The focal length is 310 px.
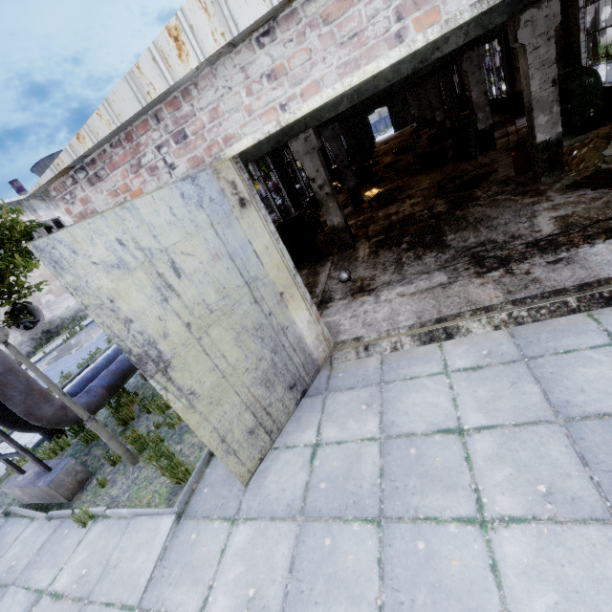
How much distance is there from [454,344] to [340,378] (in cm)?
199

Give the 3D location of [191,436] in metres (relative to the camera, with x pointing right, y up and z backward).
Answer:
(-2.24, -2.56, -6.01)

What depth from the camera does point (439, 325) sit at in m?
5.35

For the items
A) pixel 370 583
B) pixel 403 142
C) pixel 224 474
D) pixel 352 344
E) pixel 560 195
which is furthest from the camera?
pixel 403 142

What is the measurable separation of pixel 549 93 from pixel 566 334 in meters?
6.89

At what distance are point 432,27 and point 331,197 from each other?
6.55m

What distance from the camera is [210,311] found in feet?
13.4

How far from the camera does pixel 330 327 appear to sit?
22.8 ft

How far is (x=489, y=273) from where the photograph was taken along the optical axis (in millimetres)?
5996

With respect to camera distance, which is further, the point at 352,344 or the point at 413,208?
the point at 413,208

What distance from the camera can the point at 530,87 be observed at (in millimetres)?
7531

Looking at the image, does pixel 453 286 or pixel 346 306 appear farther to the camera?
pixel 346 306

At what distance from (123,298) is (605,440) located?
513 cm

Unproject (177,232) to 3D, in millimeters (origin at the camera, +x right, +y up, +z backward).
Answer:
(-1594, 907, -3793)

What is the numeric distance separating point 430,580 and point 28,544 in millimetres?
6917

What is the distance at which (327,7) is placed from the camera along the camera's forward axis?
346 centimetres

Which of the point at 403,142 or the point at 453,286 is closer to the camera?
the point at 453,286

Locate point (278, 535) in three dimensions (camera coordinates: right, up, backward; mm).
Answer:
(-327, -2745, -3668)

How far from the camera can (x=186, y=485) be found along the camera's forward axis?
15.7ft

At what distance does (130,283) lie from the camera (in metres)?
3.35

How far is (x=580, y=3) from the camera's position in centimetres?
1006

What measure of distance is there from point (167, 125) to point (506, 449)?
6084 mm

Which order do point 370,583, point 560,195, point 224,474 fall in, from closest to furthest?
point 370,583 < point 224,474 < point 560,195
